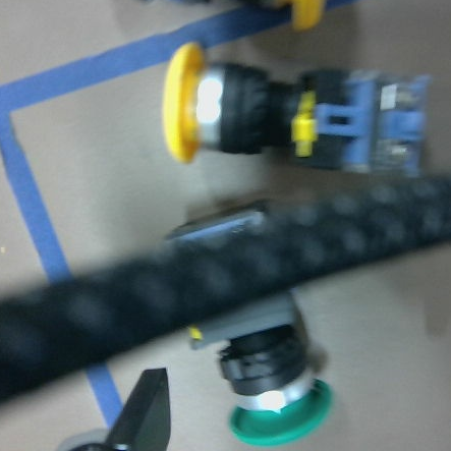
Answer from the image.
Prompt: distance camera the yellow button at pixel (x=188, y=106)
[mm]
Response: 146

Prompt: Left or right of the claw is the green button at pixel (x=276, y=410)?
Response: left

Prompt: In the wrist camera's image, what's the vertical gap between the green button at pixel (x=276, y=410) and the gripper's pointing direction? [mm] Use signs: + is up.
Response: -16

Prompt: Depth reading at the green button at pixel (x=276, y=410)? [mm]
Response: 170

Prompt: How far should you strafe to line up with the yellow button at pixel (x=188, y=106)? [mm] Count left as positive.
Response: +38

